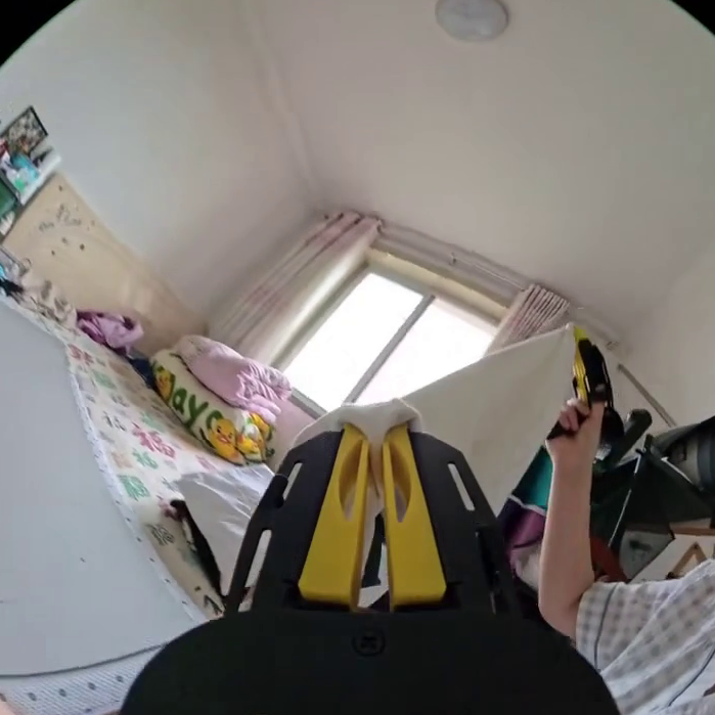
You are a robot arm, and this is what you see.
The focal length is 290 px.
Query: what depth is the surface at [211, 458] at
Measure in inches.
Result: 54.2 inches.
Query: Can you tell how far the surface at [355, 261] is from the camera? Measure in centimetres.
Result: 278.2 centimetres.
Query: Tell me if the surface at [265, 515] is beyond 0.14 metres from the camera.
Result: No.
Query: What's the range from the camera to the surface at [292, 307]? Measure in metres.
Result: 2.450 metres.
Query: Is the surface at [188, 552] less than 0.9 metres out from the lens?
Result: Yes.
